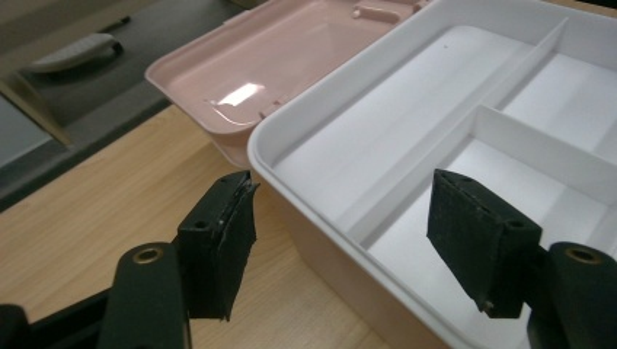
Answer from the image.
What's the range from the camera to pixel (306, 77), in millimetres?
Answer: Approximately 255 mm.
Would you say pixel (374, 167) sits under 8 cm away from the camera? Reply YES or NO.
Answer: NO
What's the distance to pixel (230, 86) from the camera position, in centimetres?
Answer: That's 26.7 cm.
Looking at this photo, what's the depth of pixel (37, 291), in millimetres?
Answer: I'd estimate 276 mm.
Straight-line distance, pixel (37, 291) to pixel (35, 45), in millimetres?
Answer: roughly 1134 mm
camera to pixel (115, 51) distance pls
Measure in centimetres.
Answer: It's about 160.9 cm away.
